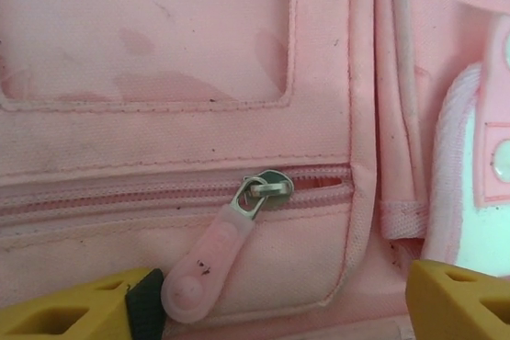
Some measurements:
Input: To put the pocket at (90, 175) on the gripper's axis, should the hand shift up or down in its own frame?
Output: up
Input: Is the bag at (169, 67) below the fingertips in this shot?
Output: no
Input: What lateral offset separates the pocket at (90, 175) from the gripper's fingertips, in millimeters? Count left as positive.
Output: 48
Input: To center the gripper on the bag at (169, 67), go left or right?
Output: left
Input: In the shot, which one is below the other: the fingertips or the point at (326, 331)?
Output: the point at (326, 331)
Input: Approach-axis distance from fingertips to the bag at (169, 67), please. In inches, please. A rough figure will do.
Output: 1
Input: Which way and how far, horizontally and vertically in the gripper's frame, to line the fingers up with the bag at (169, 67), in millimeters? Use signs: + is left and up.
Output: 30, 49
